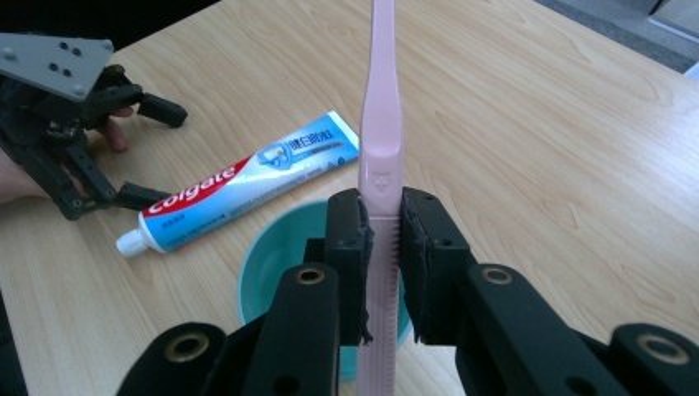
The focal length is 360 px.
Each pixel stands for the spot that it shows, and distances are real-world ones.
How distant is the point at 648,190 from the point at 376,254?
0.305 metres

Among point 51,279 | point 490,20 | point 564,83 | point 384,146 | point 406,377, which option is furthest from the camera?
point 490,20

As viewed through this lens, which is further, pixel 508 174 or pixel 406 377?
pixel 508 174

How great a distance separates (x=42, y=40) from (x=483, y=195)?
331 millimetres

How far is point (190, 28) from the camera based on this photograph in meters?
0.436

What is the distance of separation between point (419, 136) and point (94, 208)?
0.889 feet

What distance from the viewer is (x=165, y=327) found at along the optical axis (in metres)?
0.262

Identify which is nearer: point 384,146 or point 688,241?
point 384,146

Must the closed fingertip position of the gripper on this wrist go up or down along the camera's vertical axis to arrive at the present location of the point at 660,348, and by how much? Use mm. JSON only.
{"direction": "down", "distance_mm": 17}

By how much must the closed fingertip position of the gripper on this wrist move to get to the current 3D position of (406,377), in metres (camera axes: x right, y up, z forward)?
(0.029, -0.112, 0.123)

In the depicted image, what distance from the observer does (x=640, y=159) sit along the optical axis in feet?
0.990

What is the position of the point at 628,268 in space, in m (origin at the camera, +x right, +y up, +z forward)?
(0.204, -0.051, 0.259)

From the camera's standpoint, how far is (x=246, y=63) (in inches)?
15.64

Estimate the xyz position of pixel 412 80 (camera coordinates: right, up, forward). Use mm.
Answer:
(65, 120, 366)

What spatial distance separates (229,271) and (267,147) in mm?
106

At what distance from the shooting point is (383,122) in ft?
0.287

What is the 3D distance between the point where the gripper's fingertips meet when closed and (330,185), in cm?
20.2

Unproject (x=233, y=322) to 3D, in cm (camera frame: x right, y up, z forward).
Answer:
(-8.4, -9.1, 26.1)

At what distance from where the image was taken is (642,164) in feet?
0.982

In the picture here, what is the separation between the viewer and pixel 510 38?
0.386 meters

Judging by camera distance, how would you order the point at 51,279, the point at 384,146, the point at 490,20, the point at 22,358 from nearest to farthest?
the point at 384,146, the point at 22,358, the point at 51,279, the point at 490,20

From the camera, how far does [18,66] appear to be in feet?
0.706

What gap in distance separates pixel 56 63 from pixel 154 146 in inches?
4.89

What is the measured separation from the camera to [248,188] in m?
0.286

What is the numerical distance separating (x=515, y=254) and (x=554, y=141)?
0.120 m

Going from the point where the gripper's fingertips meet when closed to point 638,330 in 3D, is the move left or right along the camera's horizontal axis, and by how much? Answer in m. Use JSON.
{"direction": "right", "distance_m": 0.038}
